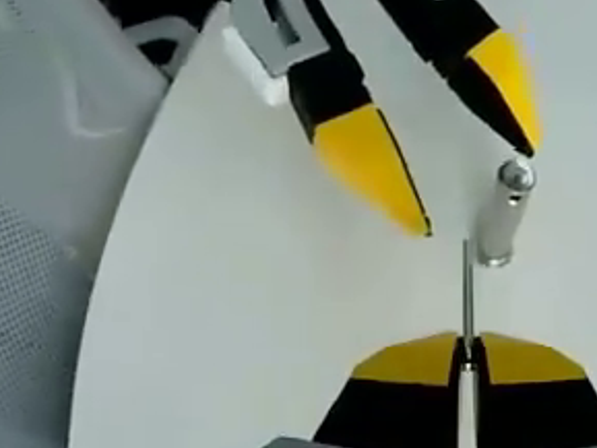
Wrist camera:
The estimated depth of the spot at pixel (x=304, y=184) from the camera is 0.23 m.
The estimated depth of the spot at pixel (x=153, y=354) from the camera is 0.20 m.
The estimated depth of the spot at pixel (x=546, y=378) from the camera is 0.08 m.
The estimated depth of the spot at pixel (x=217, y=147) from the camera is 0.25 m.
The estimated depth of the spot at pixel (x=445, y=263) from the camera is 0.19 m.
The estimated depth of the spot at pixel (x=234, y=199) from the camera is 0.23 m.
